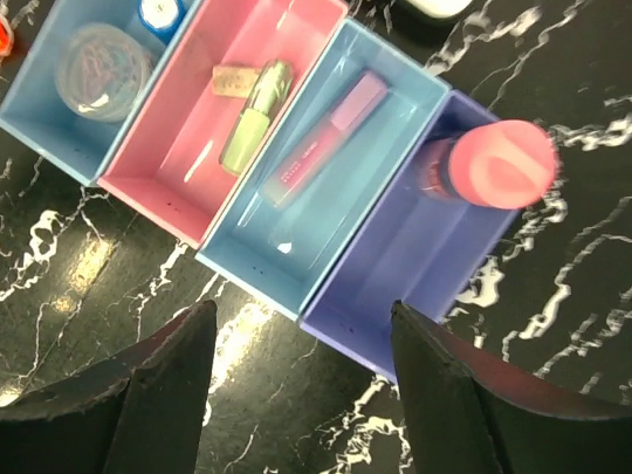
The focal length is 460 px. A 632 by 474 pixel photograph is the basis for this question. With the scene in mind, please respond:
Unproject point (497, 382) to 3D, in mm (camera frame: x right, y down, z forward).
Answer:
(33, 26, 82)

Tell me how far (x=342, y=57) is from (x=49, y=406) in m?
0.31

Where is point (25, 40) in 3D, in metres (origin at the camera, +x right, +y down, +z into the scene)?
(-0.219, -0.148, 0.341)

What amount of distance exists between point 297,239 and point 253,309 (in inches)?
2.65

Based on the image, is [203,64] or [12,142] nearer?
[203,64]

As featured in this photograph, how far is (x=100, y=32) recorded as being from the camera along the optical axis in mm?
287

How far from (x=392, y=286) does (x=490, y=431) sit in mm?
286

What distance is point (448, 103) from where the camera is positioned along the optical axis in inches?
10.94

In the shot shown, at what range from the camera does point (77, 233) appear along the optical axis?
35.7cm

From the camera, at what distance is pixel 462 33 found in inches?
13.19

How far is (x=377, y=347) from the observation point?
0.32 meters

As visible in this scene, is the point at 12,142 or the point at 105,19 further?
the point at 12,142

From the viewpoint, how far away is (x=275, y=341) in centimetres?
36.4

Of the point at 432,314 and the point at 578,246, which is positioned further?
the point at 578,246

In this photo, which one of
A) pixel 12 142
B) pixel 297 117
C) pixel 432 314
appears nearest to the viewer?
pixel 432 314

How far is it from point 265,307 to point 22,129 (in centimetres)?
20.4

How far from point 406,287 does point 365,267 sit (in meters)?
0.04

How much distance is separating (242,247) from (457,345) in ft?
0.84

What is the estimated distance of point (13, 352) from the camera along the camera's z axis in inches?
14.57

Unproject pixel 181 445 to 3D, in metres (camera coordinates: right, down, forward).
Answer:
(-0.032, 0.050, 0.108)

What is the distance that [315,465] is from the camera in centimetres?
37.6

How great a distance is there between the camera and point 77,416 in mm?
61

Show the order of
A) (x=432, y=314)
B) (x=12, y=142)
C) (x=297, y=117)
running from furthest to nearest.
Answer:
(x=12, y=142)
(x=297, y=117)
(x=432, y=314)
